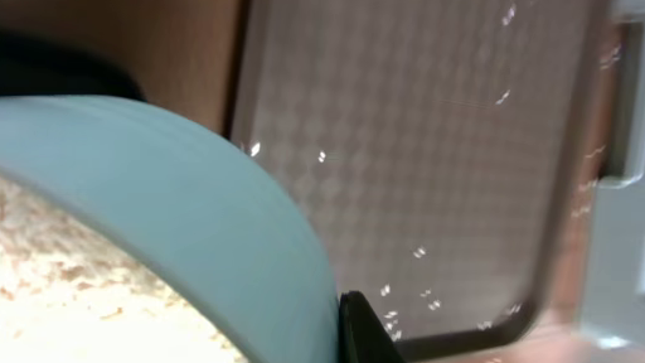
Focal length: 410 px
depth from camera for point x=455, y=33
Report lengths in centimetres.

27.2 centimeters

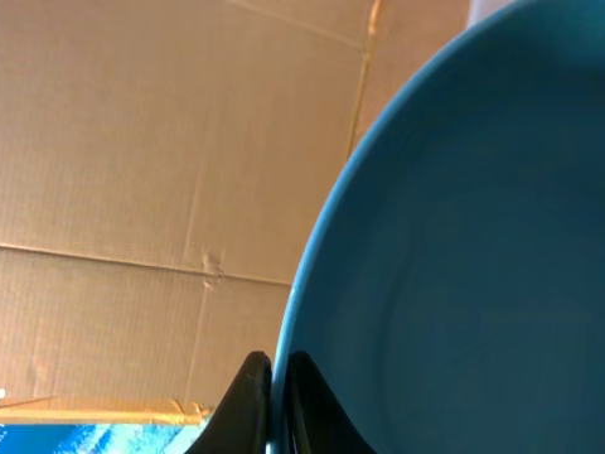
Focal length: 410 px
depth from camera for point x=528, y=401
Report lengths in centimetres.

13.6 centimeters

